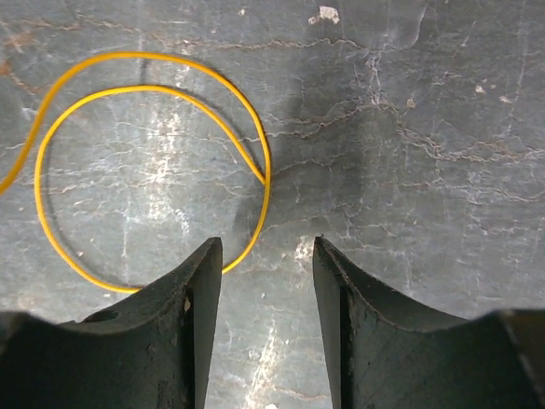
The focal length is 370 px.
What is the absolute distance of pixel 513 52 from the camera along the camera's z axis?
13.3 centimetres

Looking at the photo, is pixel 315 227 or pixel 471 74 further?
pixel 315 227

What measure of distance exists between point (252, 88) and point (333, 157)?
0.141ft

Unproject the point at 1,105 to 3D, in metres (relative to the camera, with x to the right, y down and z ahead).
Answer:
(-0.116, -0.042, 0.154)

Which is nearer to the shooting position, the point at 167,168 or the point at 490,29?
the point at 490,29

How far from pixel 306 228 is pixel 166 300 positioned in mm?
89

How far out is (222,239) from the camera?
0.170 meters

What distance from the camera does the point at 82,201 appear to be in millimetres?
168

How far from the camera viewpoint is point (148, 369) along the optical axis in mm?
60

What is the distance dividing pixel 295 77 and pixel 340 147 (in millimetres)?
33

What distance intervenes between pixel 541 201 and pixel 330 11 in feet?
0.386

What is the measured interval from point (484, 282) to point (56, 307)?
217 millimetres

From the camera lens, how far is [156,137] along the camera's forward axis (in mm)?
154

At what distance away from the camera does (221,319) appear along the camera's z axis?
0.615 feet

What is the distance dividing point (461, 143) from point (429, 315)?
0.097 metres

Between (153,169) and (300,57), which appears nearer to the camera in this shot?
(300,57)

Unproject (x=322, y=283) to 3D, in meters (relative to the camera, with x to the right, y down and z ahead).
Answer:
(0.017, 0.026, 0.122)

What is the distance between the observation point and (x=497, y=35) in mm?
131

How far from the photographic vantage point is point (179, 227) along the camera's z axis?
16.9cm

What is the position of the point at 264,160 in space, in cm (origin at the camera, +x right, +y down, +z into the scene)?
(-0.4, -1.9, 15.5)

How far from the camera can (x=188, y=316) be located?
89 mm
